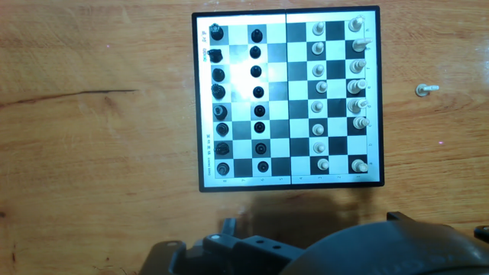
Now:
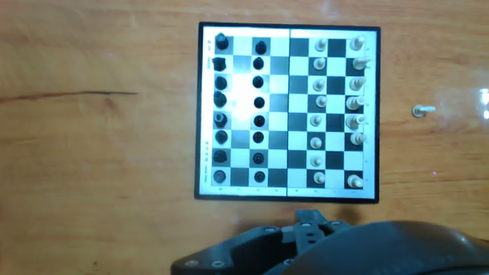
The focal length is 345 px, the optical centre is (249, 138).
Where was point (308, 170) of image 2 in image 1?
[311, 157]
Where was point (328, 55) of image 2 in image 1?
[327, 38]
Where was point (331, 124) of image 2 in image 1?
[332, 110]
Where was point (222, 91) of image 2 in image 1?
[220, 83]
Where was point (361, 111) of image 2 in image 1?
[363, 95]
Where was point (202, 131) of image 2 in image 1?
[202, 125]
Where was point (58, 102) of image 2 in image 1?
[57, 104]
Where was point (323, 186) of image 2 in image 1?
[327, 172]
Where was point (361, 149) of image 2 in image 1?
[364, 133]
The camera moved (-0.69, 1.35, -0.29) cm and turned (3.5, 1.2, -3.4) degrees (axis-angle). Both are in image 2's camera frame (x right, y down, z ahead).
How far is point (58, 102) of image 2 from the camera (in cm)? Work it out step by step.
Match in image 1: (57, 104)
Lens distortion: small
Corrected for the turn = (57, 104) rotated by (-3.5, -1.2, 3.4) degrees = (50, 113)
Parallax in y = 113 - 102 = 11 px
Pixels from centre = 113 - 138 = -25 px
Depth = (focal length · move down - pixels from centre · move ahead) / parallax = (345 · 1.35 - (-25) · (-0.29)) / 11 = (465.75 - 7.25) / 11 = 458.5 / 11 = 41.7 cm
